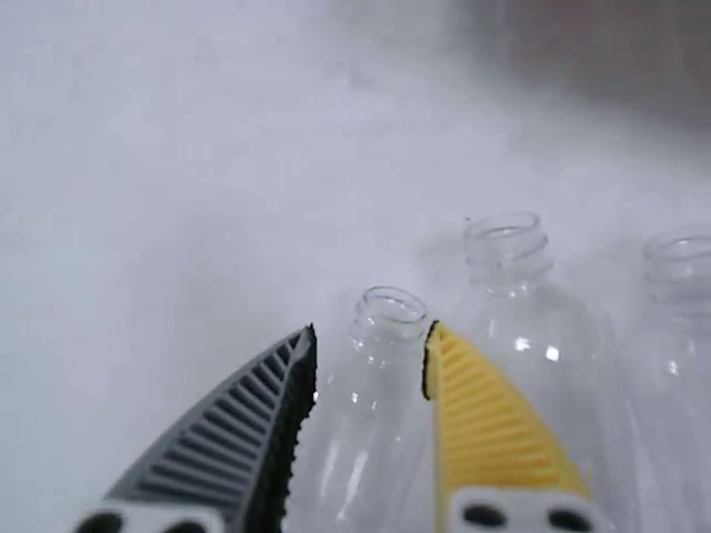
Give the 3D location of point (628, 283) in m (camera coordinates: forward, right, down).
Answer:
(0.136, 0.073, 0.004)

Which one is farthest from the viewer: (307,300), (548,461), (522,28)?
(307,300)

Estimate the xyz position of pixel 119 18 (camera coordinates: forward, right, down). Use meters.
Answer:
(0.141, -0.067, -0.070)

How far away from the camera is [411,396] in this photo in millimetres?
160

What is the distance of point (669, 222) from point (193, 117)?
13.3 cm

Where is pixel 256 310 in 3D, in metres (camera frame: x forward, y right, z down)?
(0.165, -0.033, 0.014)

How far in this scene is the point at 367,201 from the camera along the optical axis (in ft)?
0.473

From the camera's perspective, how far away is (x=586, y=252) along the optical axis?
5.33 inches

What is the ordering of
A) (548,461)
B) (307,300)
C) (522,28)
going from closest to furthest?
(548,461)
(522,28)
(307,300)

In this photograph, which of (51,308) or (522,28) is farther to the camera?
(51,308)

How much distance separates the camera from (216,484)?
8.3 cm

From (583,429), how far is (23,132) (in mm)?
193

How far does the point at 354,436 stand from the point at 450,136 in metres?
0.101

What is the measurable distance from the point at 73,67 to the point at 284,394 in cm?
11.9

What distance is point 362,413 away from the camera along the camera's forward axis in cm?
16.7

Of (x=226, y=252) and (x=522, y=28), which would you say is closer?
(x=522, y=28)

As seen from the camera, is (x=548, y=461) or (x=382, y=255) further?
(x=382, y=255)

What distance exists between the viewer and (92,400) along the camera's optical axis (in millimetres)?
193

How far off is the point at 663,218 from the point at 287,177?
4.00 inches

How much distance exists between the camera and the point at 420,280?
149 millimetres

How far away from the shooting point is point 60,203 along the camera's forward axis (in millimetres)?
167

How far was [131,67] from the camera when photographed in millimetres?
145

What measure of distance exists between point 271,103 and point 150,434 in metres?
0.134
